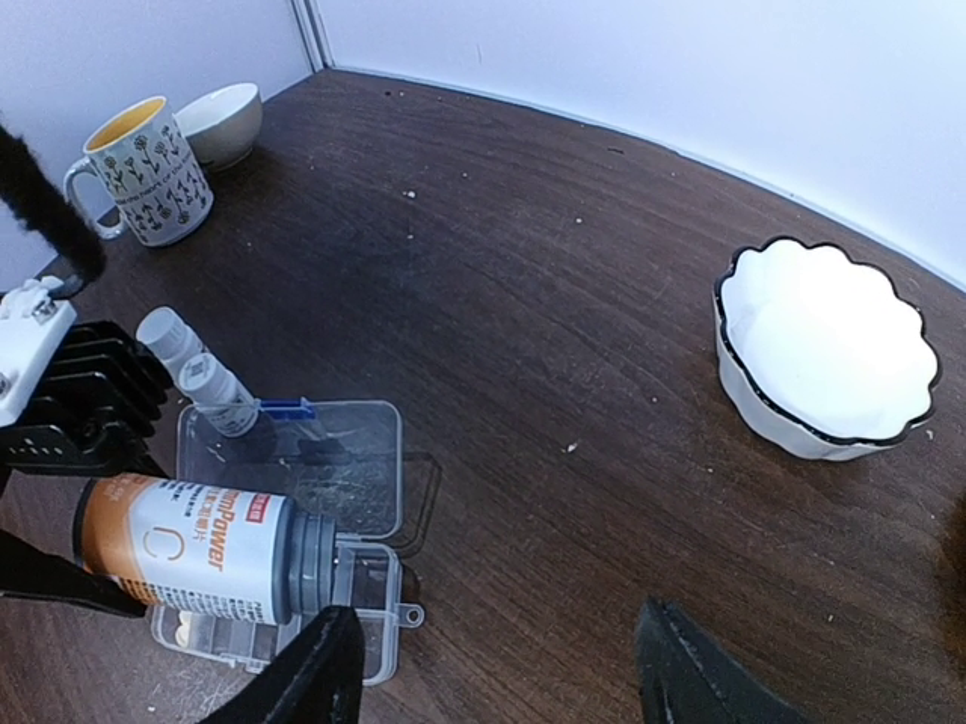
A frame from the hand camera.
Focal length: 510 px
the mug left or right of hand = left
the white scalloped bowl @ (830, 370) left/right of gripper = right
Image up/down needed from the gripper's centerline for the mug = up
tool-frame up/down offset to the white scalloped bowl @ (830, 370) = down: 2.1 cm
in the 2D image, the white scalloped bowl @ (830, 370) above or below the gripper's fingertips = above
